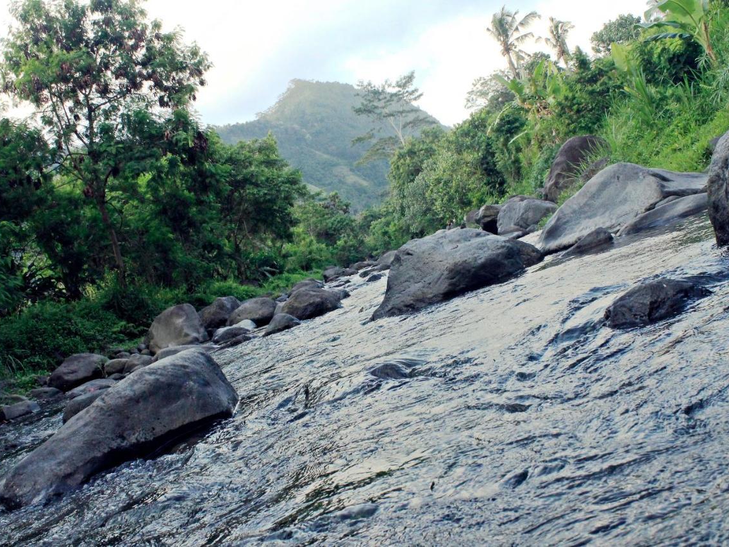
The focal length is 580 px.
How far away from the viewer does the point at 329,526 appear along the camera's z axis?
2.29 m

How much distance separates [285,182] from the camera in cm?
2838

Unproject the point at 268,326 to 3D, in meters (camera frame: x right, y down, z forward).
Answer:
(-1.99, 1.09, 12.06)

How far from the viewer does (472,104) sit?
167 feet

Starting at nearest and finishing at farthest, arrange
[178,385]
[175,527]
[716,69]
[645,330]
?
[175,527] < [645,330] < [178,385] < [716,69]

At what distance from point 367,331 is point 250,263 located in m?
22.0

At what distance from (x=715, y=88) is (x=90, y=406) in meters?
11.8

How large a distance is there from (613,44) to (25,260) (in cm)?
1783

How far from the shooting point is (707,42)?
487 inches

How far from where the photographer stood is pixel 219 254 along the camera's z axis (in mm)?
23614

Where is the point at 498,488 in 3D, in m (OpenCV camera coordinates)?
(0.51, 0.81, 2.21)

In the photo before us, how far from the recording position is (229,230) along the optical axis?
27.4m

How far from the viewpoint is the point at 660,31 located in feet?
48.1

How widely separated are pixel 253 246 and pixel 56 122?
15.3 m

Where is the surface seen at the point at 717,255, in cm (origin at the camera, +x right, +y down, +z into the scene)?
(285, -14, 472)

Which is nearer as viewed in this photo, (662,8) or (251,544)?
(251,544)

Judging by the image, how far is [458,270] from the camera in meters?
7.67

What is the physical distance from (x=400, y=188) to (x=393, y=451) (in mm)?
34814

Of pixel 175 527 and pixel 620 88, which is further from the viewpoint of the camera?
pixel 620 88

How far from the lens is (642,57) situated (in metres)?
14.5

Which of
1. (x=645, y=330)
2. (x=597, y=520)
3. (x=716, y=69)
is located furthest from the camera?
(x=716, y=69)

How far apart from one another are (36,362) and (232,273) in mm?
14132

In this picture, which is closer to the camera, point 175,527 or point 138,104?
point 175,527
